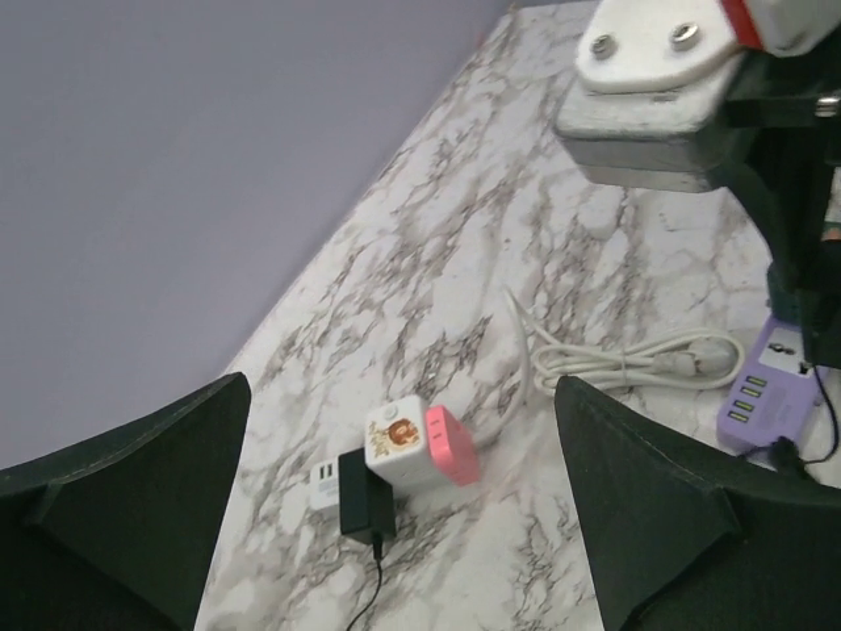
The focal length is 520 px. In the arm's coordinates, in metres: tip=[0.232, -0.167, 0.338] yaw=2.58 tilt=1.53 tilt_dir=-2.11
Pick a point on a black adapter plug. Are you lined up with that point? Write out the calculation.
Black adapter plug: at (365, 496)
Spot straight below the gripper: (615, 583)
Offset right in the image ≈ -0.175 m
Offset up in the image ≈ 0.070 m
Image right, in the arm's axes = (cos(yaw), sin(yaw)) = (cos(2.58), sin(2.58)) = (-0.846, 0.533)
Image up, in the arm's axes = (-sin(yaw), cos(yaw)) = (-0.533, -0.846)
Move = offset right × image right + offset up × image up = -0.175 × (-0.846, 0.533) + 0.070 × (-0.533, -0.846) = (0.111, -0.152) m
New position = tip + move = (0.232, -0.167) + (0.111, -0.152) = (0.343, -0.319) m
Length of the move = √(0.111² + (-0.152)²) = 0.188 m
Lined up (within 0.02 m)? 0.188 ≥ 0.02, so no
